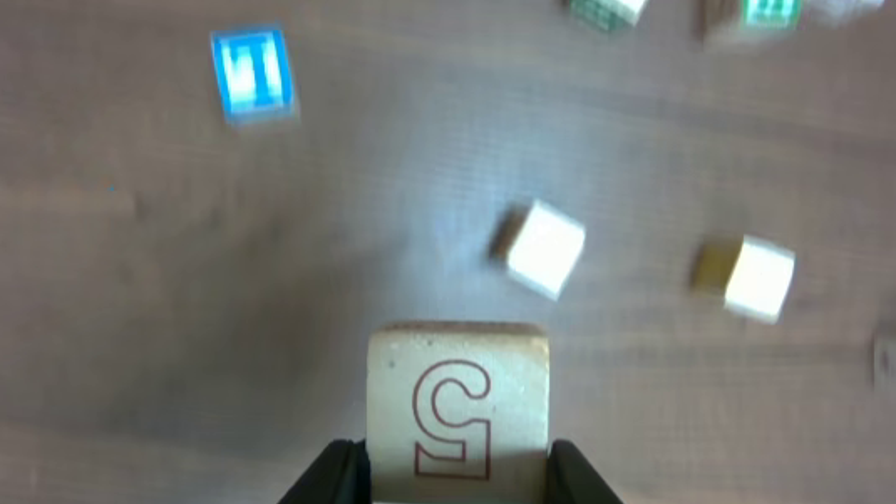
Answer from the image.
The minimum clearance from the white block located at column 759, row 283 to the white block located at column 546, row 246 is 80 millimetres.
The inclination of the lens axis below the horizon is 82°.
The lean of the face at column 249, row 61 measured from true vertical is 85°.
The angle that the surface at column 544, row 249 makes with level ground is 2°.
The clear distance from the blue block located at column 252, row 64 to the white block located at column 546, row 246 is 116 millimetres.
